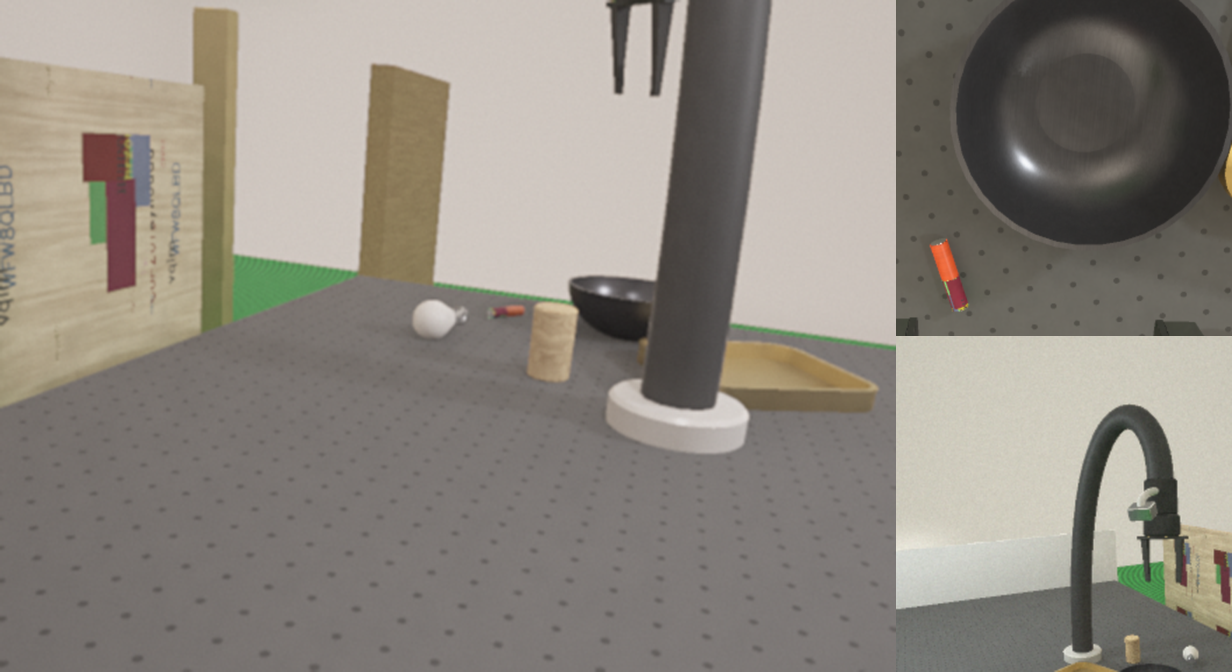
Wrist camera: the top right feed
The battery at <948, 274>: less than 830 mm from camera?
yes
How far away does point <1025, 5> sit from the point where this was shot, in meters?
around 0.314 m
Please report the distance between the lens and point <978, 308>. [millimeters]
around 386 mm
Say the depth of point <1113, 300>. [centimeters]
around 38.8 cm
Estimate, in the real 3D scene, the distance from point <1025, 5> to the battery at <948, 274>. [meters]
around 0.158 m
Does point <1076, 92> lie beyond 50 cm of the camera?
no
